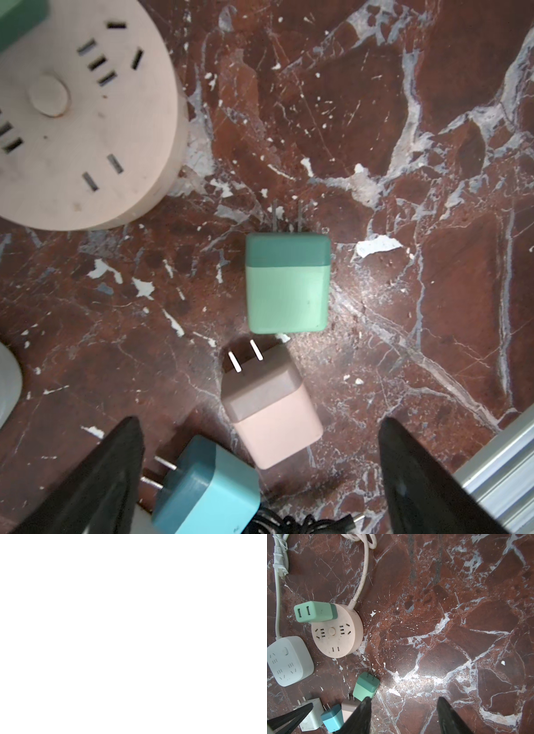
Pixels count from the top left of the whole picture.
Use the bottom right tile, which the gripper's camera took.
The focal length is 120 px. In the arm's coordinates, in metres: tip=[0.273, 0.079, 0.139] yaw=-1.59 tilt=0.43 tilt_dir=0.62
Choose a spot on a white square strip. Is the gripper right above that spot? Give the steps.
White square strip: at (288, 660)
Going straight down, the gripper lands at: (419, 654)
Error right in the image ≈ -0.290 m
Error up in the image ≈ -0.022 m
Image right, in the arm's axes = (cos(yaw), sin(yaw)) = (cos(-1.59), sin(-1.59)) = (-0.019, -1.000)
Image up, in the arm's axes = (-sin(yaw), cos(yaw)) = (1.000, -0.019)
Move = error right × image right + error up × image up = -0.290 × (-0.019, -1.000) + (-0.022) × (1.000, -0.019) = (-0.016, 0.290) m
Target = tip + move = (0.273, 0.079) + (-0.016, 0.290) = (0.257, 0.369) m
Length of the move = √((-0.016)² + 0.290²) = 0.290 m
Lined up (within 0.02 m)? 0.290 ≥ 0.02, so no
